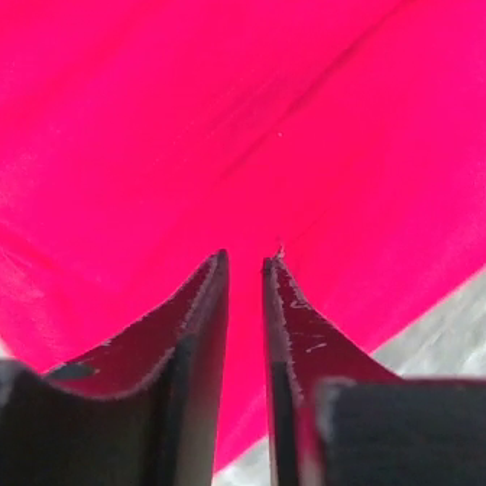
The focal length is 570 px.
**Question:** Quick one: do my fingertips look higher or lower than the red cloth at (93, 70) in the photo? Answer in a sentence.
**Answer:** The fingertips are lower in the photo.

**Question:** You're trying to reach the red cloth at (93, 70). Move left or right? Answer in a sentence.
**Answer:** Measured against the claw, the red cloth lies left.

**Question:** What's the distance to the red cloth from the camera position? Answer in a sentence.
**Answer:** In this image, the depth of the red cloth is roughly 18.7 cm.

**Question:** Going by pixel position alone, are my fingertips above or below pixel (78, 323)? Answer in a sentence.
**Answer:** In the photo, the fingertips are above pixel (78, 323).

